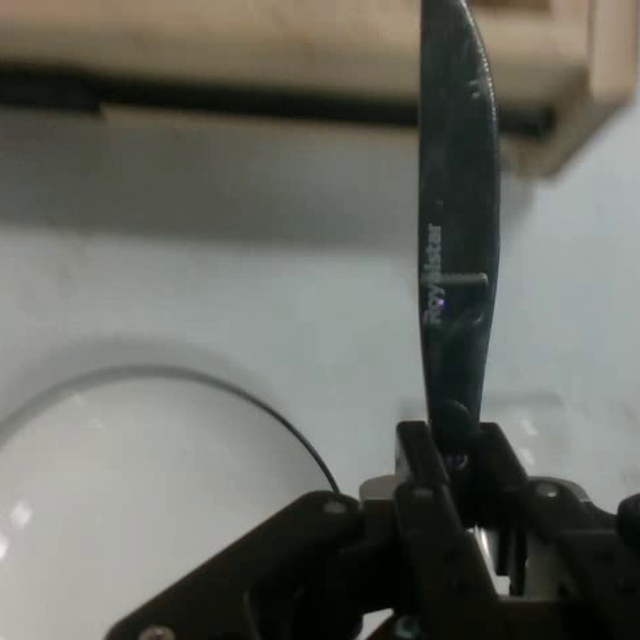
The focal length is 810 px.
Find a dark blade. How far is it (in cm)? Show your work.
Pixel: (458, 146)
Endpoints: (419, 225), (497, 225)
Apparent span = 497 - 419 = 78 px
Real span: about 1.6 cm
Distance = focal length * real span / apparent span = 810 * 1.6 / 78 = 16.6 cm
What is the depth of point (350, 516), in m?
0.131
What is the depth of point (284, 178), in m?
0.403
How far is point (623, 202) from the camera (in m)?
0.398
